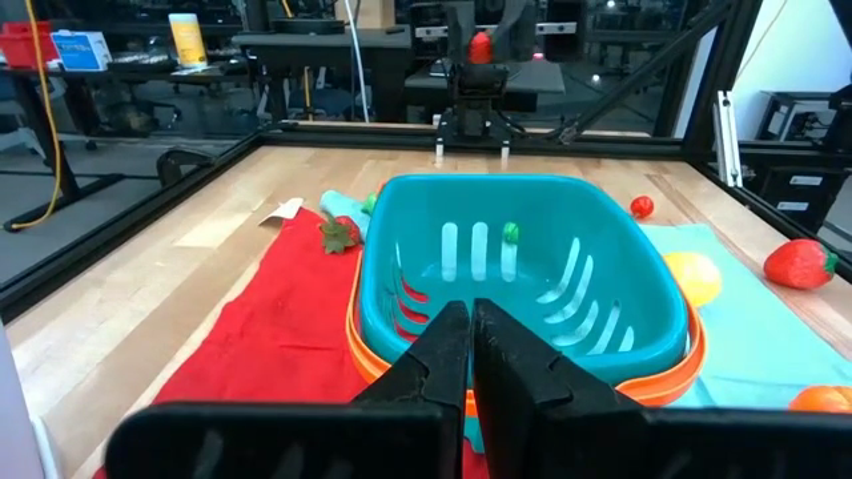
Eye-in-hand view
**Question:** I'm trying to aim at the red cloth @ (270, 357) — tell me the sideways and up/down shift. Reply in plain English.
**Answer:** Needs 4.7 inches left and 4.6 inches down to point at the red cloth.

**Question:** Along the approach direction, how far is the red cloth past the fingertips? Reply in plain English.
**Answer:** 5.9 inches ahead.

**Question:** The basket @ (581, 280), relative to the gripper: left side or right side? Reply in plain English.
**Answer:** Right, I think.

**Question:** Tell me which way, left or right, the TCP should go for the strawberry @ (800, 265). Reply in plain English.
**Answer:** Right, that's it.

**Question:** what depth is the basket @ (581, 280) at
Reply in plain English.
**Answer:** 12.9 inches from the camera.

